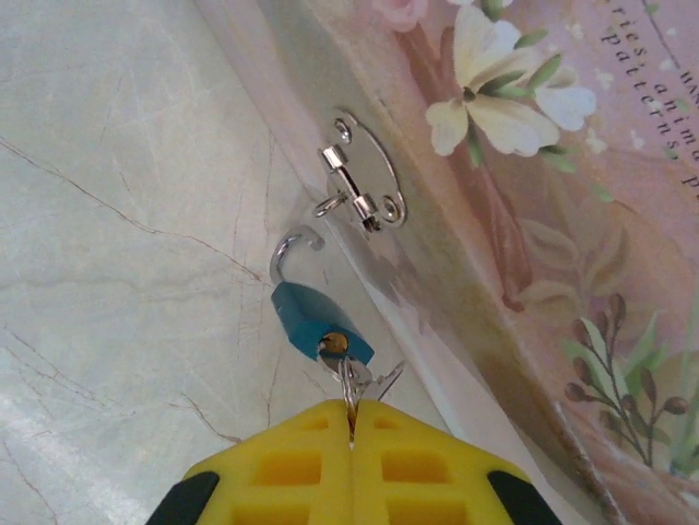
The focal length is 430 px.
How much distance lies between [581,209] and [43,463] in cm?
16.0

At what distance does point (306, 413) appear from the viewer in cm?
8.4

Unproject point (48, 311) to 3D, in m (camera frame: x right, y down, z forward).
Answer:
(-0.092, 0.015, 0.133)

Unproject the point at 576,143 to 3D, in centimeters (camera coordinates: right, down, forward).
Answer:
(4.0, -2.1, 7.3)

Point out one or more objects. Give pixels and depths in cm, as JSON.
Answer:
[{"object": "padlock", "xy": [317, 323], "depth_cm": 11.3}, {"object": "pink tin", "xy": [524, 164], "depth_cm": 7.1}, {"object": "key", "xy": [350, 377], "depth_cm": 9.9}]

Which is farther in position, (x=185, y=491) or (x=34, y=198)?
(x=34, y=198)

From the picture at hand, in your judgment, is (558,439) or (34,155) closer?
(558,439)

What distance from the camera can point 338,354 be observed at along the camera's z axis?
11.0 centimetres

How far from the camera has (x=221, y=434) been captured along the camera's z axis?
5.52 inches

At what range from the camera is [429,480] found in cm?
7.3

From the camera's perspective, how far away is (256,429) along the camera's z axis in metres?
0.14

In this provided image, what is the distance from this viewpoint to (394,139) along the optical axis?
2.65 inches

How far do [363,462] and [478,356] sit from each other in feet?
0.10

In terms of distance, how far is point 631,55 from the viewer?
0.08 meters

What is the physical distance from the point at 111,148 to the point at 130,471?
0.10 m

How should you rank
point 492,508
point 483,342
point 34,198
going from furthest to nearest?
point 34,198 > point 483,342 > point 492,508

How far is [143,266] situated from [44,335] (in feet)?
0.12

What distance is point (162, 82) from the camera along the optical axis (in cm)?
14.3
